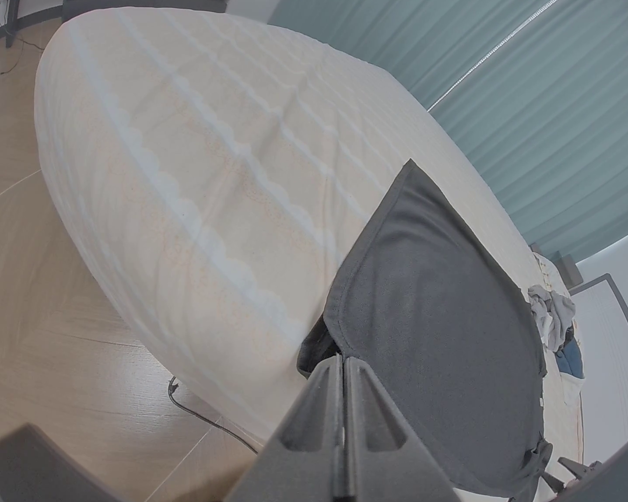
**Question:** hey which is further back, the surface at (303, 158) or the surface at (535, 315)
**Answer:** The surface at (535, 315), I'd say.

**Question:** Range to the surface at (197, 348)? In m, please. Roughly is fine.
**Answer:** Depth: 0.14 metres.

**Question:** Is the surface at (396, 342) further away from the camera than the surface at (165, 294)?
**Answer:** Yes.

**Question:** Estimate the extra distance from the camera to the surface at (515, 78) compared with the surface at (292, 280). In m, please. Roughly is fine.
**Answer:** It's 0.72 metres deeper.

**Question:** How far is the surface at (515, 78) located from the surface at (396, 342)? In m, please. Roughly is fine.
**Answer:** 1.87 metres

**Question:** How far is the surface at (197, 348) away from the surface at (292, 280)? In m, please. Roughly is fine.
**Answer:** Roughly 0.08 metres in a straight line.

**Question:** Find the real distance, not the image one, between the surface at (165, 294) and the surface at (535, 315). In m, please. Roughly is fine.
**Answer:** Straight line: 0.84 metres.

